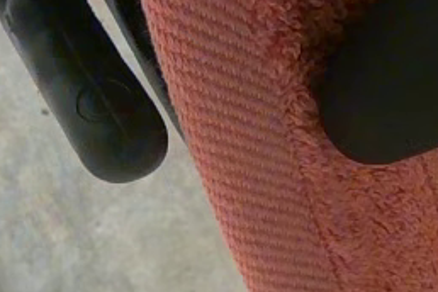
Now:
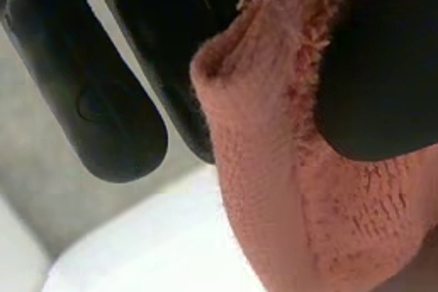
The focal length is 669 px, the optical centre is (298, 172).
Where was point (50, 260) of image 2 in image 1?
out of view
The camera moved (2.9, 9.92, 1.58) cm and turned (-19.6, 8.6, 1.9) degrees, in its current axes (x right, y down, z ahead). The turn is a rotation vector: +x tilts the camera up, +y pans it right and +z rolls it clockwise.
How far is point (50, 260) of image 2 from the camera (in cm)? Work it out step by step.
Match in image 1: out of view, so can't triangulate
Estimated depth ≈ 67.1 cm
